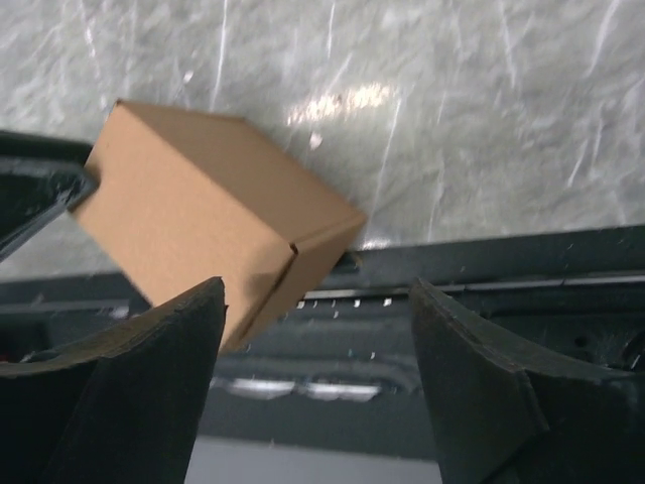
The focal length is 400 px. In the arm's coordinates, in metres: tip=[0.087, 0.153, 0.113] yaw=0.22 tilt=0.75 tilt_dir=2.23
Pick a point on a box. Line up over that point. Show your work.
Box: pixel (198, 201)
Where the gripper would land: (386, 235)
Gap right in the picture ≈ -0.055 m
Gap up in the picture ≈ 0.031 m
Picture right, in the arm's axes = (cos(yaw), sin(yaw)) = (cos(0.22), sin(0.22)) = (0.976, 0.218)
Picture up, in the arm's axes = (-sin(yaw), cos(yaw)) = (-0.218, 0.976)
Move = gap right × picture right + gap up × picture up = -0.055 × (0.976, 0.218) + 0.031 × (-0.218, 0.976) = (-0.060, 0.018) m
New position = tip + move = (0.087, 0.153) + (-0.060, 0.018) = (0.027, 0.171) m
Length of the move = √((-0.060)² + 0.018²) = 0.063 m
Lined up already (within 0.02 m)? 0.063 ≥ 0.02, so no
